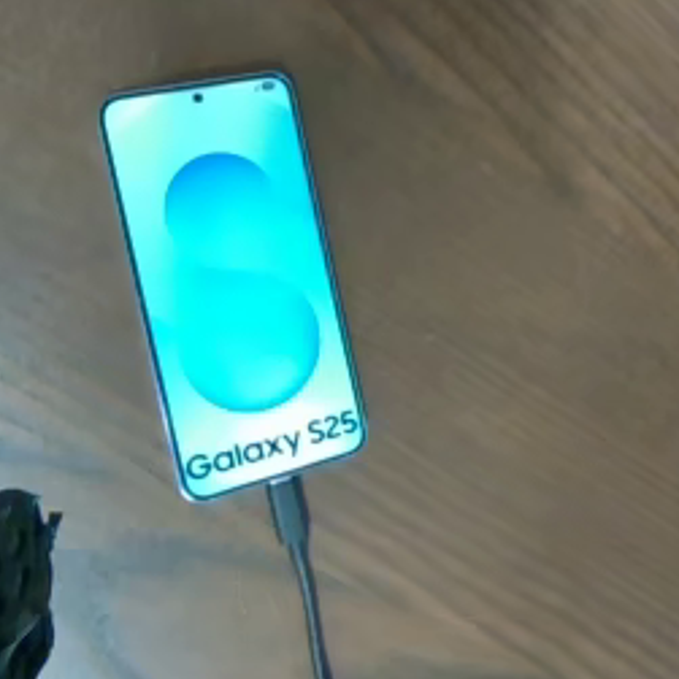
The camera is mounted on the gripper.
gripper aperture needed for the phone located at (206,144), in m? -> 0.067
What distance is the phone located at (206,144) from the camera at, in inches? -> 12.3
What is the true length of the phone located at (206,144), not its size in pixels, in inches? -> 5.7
